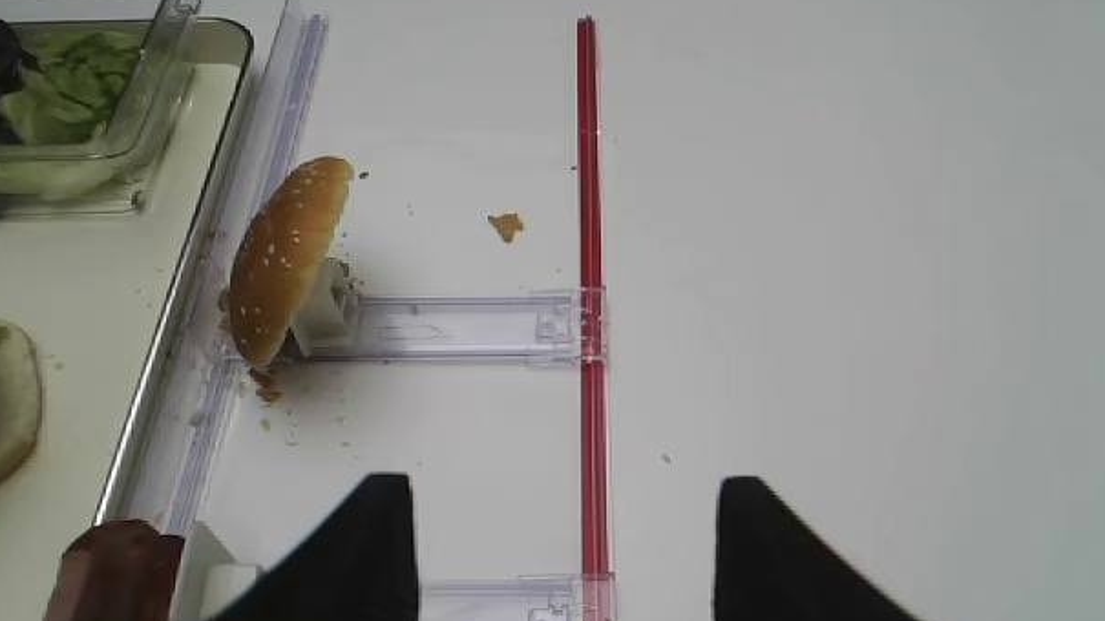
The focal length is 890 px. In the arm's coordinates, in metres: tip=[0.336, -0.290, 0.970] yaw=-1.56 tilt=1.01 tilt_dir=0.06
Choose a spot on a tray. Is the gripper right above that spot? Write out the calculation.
Tray: at (97, 284)
Going straight down, the gripper lands: below the picture
Gap right in the picture ~ -0.237 m
Gap up in the picture ~ 0.213 m
Picture right, in the arm's axes = (cos(yaw), sin(yaw)) = (cos(-1.56), sin(-1.56)) = (0.011, -1.000)
Picture up, in the arm's axes = (-sin(yaw), cos(yaw)) = (1.000, 0.011)
Move = gap right * picture right + gap up * picture up = -0.237 * (0.011, -1.000) + 0.213 * (1.000, 0.011) = (0.210, 0.239) m
Target = tip + move = (0.336, -0.290) + (0.210, 0.239) = (0.546, -0.051) m
Distance to move = sqrt(0.210**2 + 0.239**2) = 0.318 m
Lined up (within 0.02 m)? 0.318 >= 0.02, so no
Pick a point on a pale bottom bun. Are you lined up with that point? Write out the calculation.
Pale bottom bun: at (11, 406)
Going straight down, the gripper lands: below the picture
Gap right in the picture ~ -0.243 m
Gap up in the picture ~ 0.140 m
Picture right, in the arm's axes = (cos(yaw), sin(yaw)) = (cos(-1.56), sin(-1.56)) = (0.011, -1.000)
Picture up, in the arm's axes = (-sin(yaw), cos(yaw)) = (1.000, 0.011)
Move = gap right * picture right + gap up * picture up = -0.243 * (0.011, -1.000) + 0.140 * (1.000, 0.011) = (0.137, 0.245) m
Target = tip + move = (0.336, -0.290) + (0.137, 0.245) = (0.473, -0.045) m
Distance to move = sqrt(0.137**2 + 0.245**2) = 0.281 m
Lined up (within 0.02 m)? 0.281 >= 0.02, so no
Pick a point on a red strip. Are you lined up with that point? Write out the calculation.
Red strip: at (596, 554)
Going straight down, the gripper lands: below the picture
Gap right in the picture ~ -0.002 m
Gap up in the picture ~ 0.080 m
Picture right, in the arm's axes = (cos(yaw), sin(yaw)) = (cos(-1.56), sin(-1.56)) = (0.011, -1.000)
Picture up, in the arm's axes = (-sin(yaw), cos(yaw)) = (1.000, 0.011)
Move = gap right * picture right + gap up * picture up = -0.002 * (0.011, -1.000) + 0.080 * (1.000, 0.011) = (0.080, 0.003) m
Target = tip + move = (0.336, -0.290) + (0.080, 0.003) = (0.416, -0.287) m
Distance to move = sqrt(0.080**2 + 0.003**2) = 0.080 m
Lined up (within 0.02 m)? 0.080 >= 0.02, so no
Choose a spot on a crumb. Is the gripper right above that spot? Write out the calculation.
Crumb: at (508, 223)
Going straight down, the gripper lands: below the picture
Gap right in the picture ~ -0.044 m
Gap up in the picture ~ 0.251 m
Picture right, in the arm's axes = (cos(yaw), sin(yaw)) = (cos(-1.56), sin(-1.56)) = (0.011, -1.000)
Picture up, in the arm's axes = (-sin(yaw), cos(yaw)) = (1.000, 0.011)
Move = gap right * picture right + gap up * picture up = -0.044 * (0.011, -1.000) + 0.251 * (1.000, 0.011) = (0.251, 0.047) m
Target = tip + move = (0.336, -0.290) + (0.251, 0.047) = (0.587, -0.243) m
Distance to move = sqrt(0.251**2 + 0.047**2) = 0.255 m
Lined up (within 0.02 m)? 0.255 >= 0.02, so no
